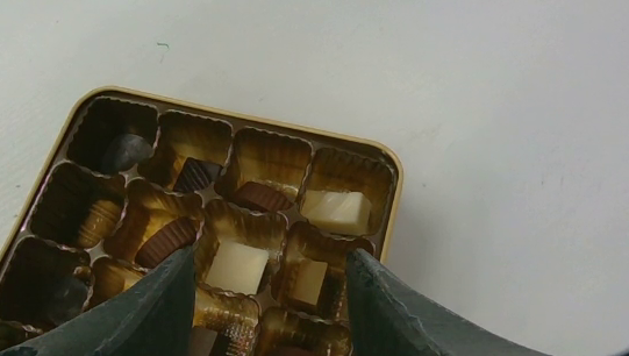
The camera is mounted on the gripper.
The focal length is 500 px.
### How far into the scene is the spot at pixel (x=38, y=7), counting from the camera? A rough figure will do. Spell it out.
thirty-seven centimetres

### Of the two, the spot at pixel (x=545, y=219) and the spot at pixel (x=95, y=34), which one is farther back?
the spot at pixel (x=95, y=34)

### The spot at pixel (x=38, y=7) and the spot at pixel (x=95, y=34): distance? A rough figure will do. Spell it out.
six centimetres

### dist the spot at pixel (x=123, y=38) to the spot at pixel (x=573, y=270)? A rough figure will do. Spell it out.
thirty-three centimetres

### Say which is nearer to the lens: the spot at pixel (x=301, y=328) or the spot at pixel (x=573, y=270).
the spot at pixel (x=301, y=328)

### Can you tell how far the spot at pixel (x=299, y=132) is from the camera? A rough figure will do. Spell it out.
twenty-five centimetres

